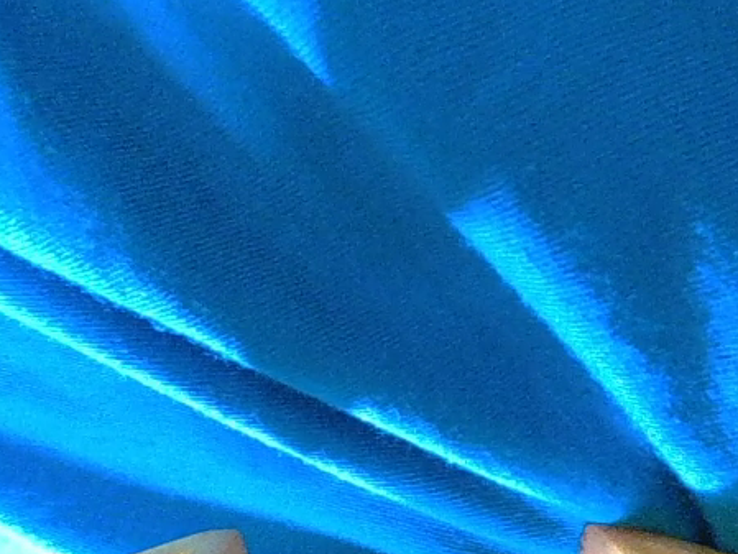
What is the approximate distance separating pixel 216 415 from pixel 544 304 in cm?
5.2

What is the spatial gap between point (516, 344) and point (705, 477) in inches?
1.08

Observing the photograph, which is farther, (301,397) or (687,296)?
(301,397)

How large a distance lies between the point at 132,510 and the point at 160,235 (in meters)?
0.066

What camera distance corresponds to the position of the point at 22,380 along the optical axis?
11.4cm

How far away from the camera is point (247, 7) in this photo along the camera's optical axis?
0.069 meters

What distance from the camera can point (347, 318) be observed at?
0.080 meters

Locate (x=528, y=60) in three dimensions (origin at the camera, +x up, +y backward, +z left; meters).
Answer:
(0.020, -0.059, -0.015)

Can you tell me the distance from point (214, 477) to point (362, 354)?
0.045m

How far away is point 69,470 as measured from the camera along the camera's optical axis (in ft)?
0.405

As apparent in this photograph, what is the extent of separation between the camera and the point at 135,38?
0.075 metres

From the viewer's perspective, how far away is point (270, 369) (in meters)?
0.083

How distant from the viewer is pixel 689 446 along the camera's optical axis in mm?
71

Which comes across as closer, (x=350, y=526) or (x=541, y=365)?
(x=541, y=365)

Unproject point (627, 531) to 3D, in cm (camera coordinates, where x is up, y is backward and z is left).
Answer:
(-3.4, -8.2, -3.5)

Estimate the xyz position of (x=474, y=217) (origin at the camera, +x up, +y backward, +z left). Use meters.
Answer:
(0.006, -0.067, -0.011)

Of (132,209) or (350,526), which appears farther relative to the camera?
(350,526)

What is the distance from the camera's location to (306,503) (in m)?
0.103

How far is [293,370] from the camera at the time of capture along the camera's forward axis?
83 mm
